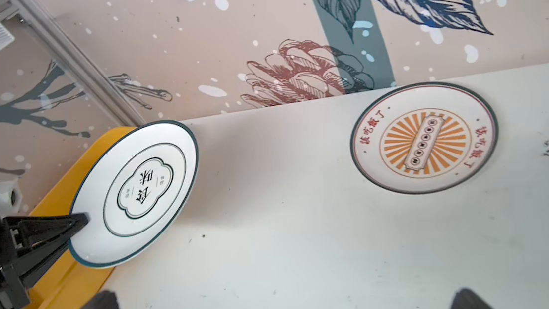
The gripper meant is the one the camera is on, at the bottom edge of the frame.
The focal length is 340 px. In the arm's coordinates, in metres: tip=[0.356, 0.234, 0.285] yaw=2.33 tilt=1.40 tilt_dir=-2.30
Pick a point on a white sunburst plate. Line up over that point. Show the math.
White sunburst plate: at (424, 136)
Spot straight below the gripper: below the image
Offset right in the image: about 0.088 m
Offset up in the image: about 0.289 m
Image right, in the arm's axes = (cos(yaw), sin(yaw)) = (cos(2.33), sin(2.33)) = (-0.688, 0.725)
Image up, in the arm's axes = (-sin(yaw), cos(yaw)) = (-0.725, -0.688)
Move = offset right * image right + offset up * image up = 0.088 * (-0.688, 0.725) + 0.289 * (-0.725, -0.688) = (-0.270, -0.135) m
New position = tip + move = (0.356, 0.234) + (-0.270, -0.135) = (0.086, 0.099) m
Length of the move = sqrt((-0.270)^2 + (-0.135)^2) = 0.302 m
Lined up before moving (within 0.02 m)? 0.302 >= 0.02, so no
